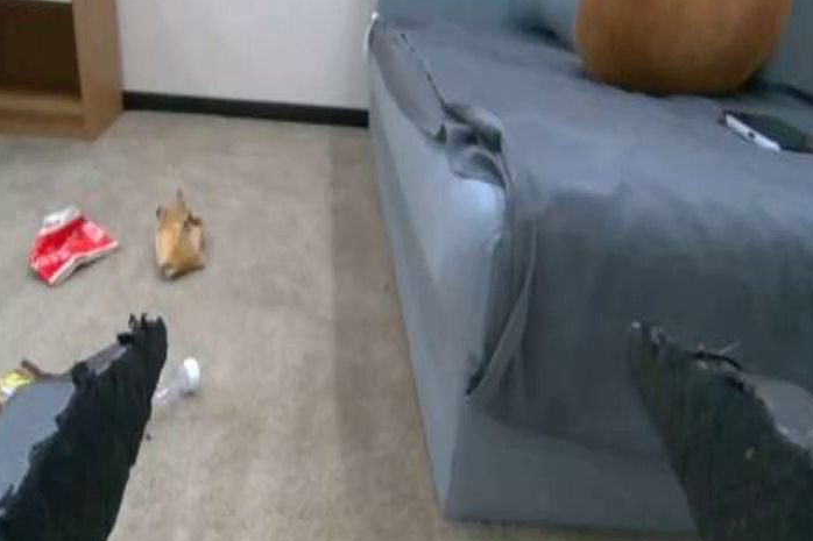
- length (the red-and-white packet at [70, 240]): 13.8cm
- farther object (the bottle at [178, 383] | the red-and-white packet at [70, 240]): the red-and-white packet
